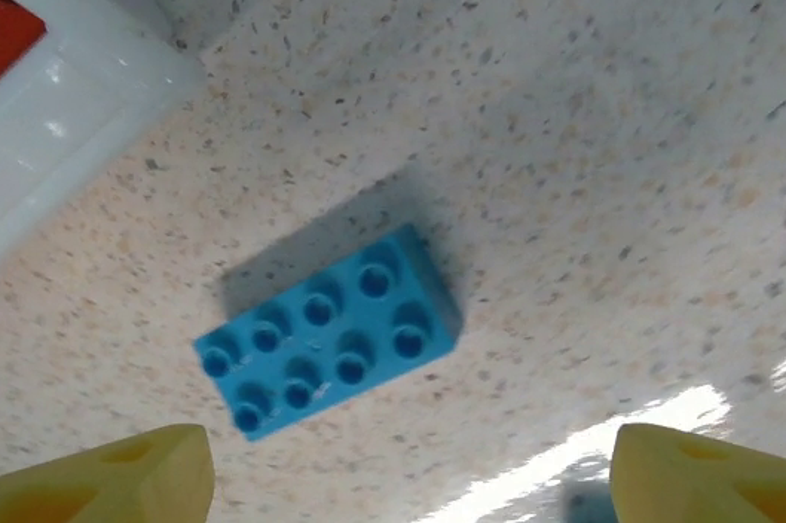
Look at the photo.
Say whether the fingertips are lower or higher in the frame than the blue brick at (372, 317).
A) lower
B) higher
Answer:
A
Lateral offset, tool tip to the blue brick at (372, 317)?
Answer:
Left 0.9 cm.
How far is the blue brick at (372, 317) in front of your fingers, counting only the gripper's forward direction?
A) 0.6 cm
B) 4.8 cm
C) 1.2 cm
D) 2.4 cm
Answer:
B
